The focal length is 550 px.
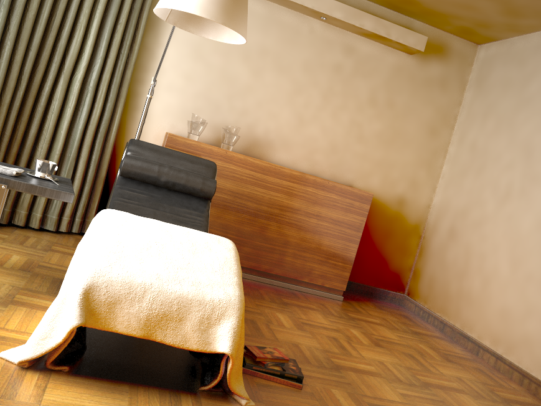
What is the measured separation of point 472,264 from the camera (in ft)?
13.9

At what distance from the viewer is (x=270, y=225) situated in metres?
4.22

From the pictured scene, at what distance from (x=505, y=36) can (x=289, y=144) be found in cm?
202

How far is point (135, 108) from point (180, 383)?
2.69 meters

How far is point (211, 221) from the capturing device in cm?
411

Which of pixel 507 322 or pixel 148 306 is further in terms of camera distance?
pixel 507 322

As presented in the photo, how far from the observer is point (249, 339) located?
2867 mm

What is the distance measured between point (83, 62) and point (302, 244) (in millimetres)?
2058

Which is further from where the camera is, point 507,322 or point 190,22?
point 507,322

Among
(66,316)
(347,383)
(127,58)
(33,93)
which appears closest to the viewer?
(66,316)

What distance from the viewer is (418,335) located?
4.02 meters

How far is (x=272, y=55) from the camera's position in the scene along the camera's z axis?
14.7 feet

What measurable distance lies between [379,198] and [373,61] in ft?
3.97

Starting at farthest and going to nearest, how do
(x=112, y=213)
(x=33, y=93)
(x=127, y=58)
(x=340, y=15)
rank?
(x=340, y=15), (x=127, y=58), (x=33, y=93), (x=112, y=213)

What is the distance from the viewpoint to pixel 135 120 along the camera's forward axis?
4.31 meters

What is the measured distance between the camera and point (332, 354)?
3.01 meters

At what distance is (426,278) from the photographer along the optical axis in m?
4.80

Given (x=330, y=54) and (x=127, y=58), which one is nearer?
(x=127, y=58)

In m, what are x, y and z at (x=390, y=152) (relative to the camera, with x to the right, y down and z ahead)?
(1.06, -0.45, 4.83)

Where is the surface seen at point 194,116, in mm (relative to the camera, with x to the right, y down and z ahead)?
(-567, -649, 4090)

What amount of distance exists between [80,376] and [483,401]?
6.87ft

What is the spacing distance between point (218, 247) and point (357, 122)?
2.73m

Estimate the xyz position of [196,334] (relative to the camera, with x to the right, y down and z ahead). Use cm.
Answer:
(-26, 46, 198)
